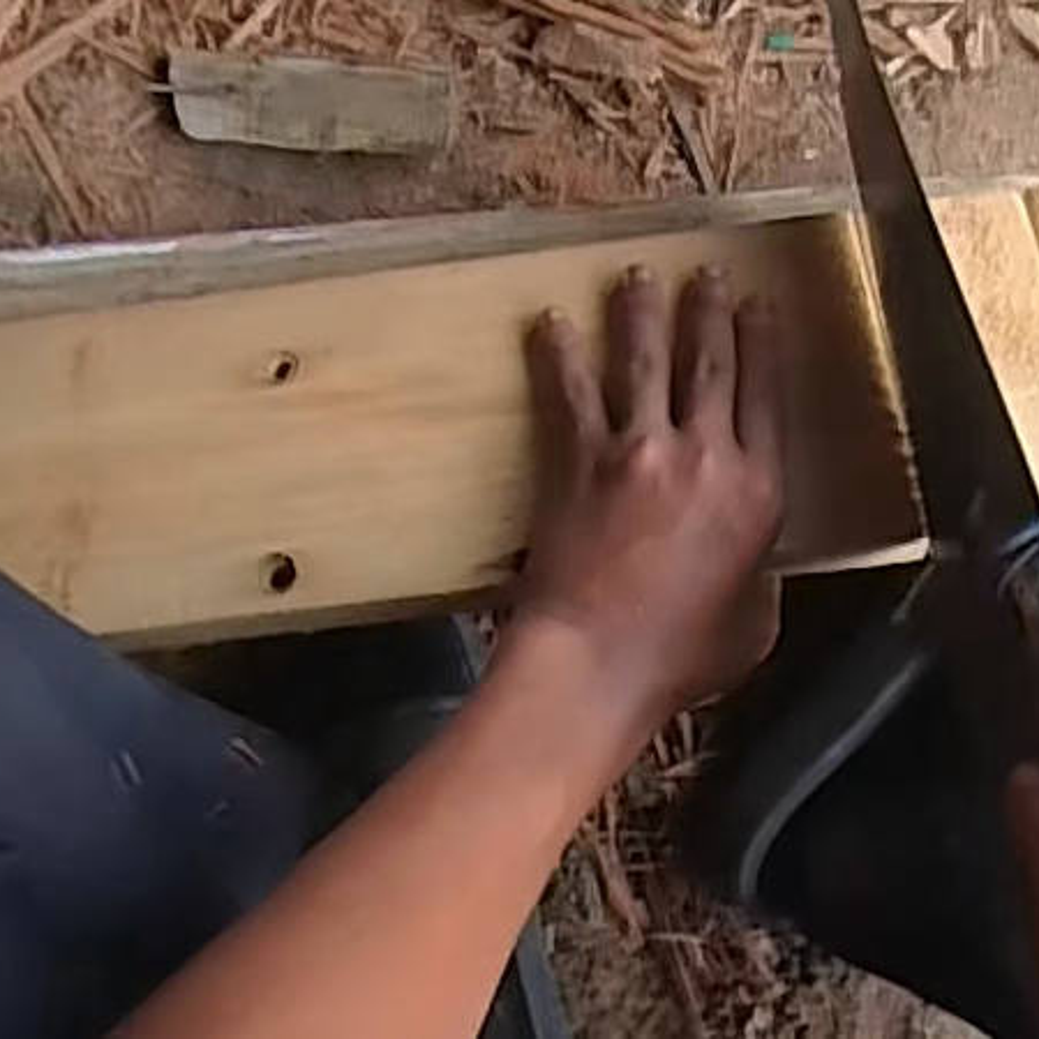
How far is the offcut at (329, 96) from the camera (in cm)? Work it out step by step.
Edge pixels: (165, 91), (458, 115)
Physical size: about 12.7 cm
Size in the image = sqrt((458 - 165)^2 + (115 - 91)^2) = 294 px
Focal length: about 1320 px
Depth = focal length * physical size / size in the image = 1320 * 12.7 / 294 = 57.0 cm
